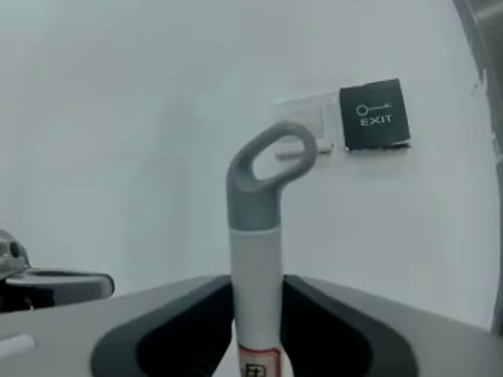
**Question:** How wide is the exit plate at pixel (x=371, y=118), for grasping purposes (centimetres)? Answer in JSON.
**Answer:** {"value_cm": 8.9}

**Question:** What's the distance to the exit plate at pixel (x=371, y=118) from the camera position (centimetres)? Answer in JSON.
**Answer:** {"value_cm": 29.1}

